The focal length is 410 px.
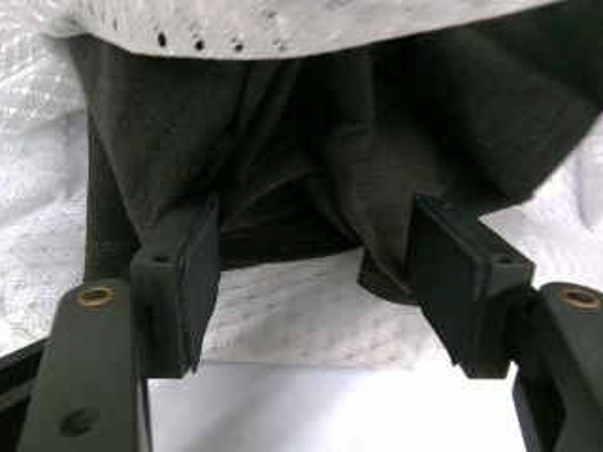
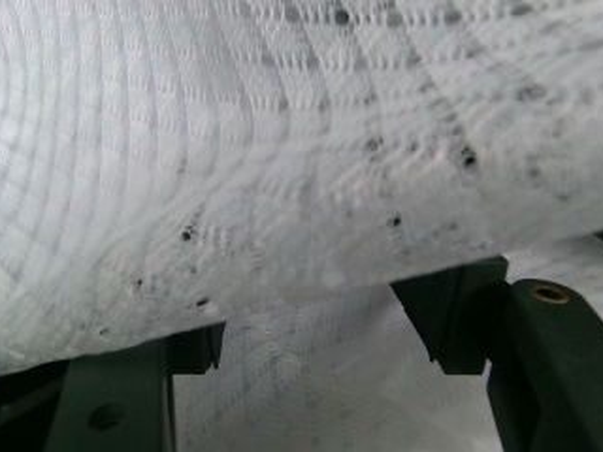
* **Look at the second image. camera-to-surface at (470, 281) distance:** 3 inches.
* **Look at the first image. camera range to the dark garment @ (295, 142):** 4 inches.
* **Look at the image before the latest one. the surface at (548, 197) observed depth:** 7 inches.
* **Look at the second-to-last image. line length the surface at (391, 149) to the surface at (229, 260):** 2 inches.
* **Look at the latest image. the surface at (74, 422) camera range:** 2 inches.
